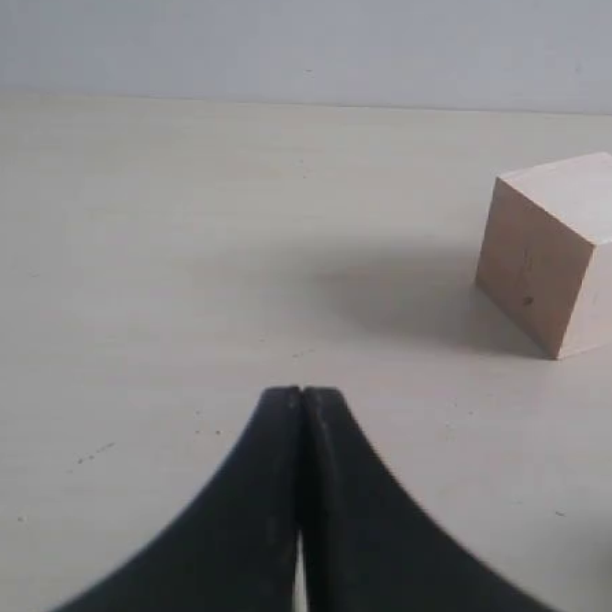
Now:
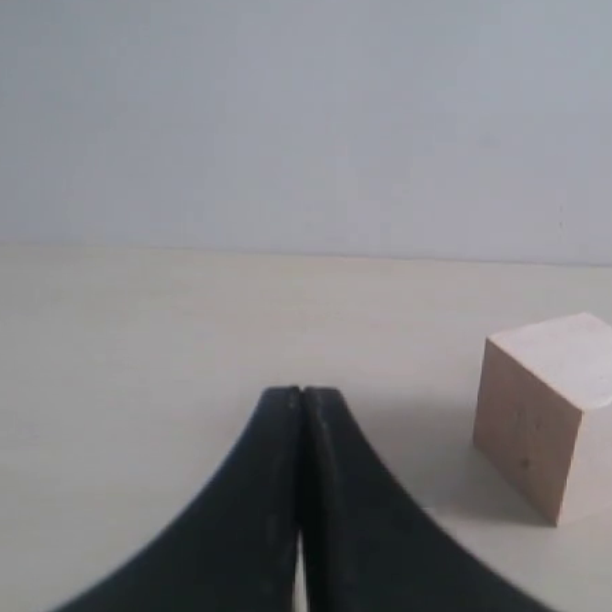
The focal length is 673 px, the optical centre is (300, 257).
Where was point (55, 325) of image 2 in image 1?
[46, 172]
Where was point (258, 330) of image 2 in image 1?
[257, 177]
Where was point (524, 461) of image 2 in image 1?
[528, 299]
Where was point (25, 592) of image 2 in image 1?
[30, 419]
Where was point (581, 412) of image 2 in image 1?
[593, 246]
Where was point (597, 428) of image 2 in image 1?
[608, 263]
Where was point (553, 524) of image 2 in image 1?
[554, 358]
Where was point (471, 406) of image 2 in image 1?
[475, 247]
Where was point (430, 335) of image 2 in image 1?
[435, 182]
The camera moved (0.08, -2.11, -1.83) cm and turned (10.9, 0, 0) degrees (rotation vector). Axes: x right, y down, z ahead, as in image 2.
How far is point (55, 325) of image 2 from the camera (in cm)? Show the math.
In image 1: (46, 172)
Lens distortion: small
Corrected for the turn = (46, 172) rotated by (-10.9, 0, 0) degrees = (47, 301)
Disparity in y = 301 - 325 = -24 px
Pixels from centre = 301 - 257 = 44 px
Depth = (focal length · move down - pixels from centre · move ahead) / disparity = (673 · (-2.11) - 44 · (-1.83)) / (-24) = (-1420.03 - (-80.52)) / (-24) = -1339.51 / (-24) = 55.8 cm
